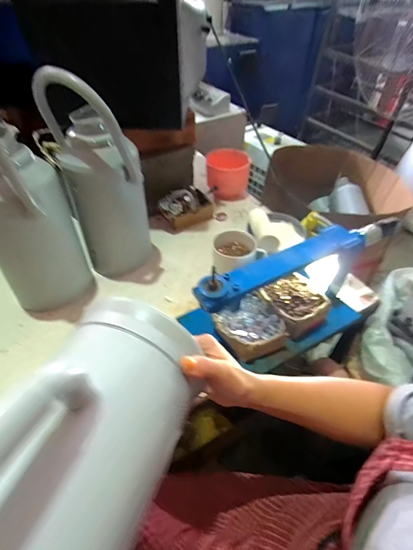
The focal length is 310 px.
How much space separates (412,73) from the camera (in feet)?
5.58

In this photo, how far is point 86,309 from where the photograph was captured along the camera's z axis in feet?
2.38

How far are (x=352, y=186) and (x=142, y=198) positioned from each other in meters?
1.30

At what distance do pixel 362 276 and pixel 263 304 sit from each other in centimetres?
101.1

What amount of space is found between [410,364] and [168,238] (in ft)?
2.67

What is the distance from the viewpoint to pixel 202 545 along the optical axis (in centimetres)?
43.5

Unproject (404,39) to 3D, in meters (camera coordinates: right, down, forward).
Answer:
(1.023, -1.215, 1.606)

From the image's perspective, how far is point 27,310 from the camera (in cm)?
70.0

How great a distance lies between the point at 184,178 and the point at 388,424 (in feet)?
2.64

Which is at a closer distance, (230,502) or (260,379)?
(260,379)

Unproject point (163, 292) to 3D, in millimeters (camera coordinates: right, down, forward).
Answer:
(-104, 43, 757)

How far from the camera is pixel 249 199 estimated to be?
42.46 inches

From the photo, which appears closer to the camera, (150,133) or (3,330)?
(3,330)

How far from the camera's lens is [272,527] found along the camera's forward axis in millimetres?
481

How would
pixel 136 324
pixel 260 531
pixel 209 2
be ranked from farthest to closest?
pixel 209 2 > pixel 260 531 > pixel 136 324

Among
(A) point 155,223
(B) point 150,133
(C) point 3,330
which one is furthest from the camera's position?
(A) point 155,223

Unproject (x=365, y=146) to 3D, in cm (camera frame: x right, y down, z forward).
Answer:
(126.5, -102.6, 247.3)

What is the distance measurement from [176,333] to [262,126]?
2077 mm

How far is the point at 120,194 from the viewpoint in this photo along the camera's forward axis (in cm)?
65.4

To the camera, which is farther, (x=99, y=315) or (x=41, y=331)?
(x=41, y=331)

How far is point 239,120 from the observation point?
1.41 m

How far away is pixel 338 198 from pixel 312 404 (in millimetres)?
1584

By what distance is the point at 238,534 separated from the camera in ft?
1.63
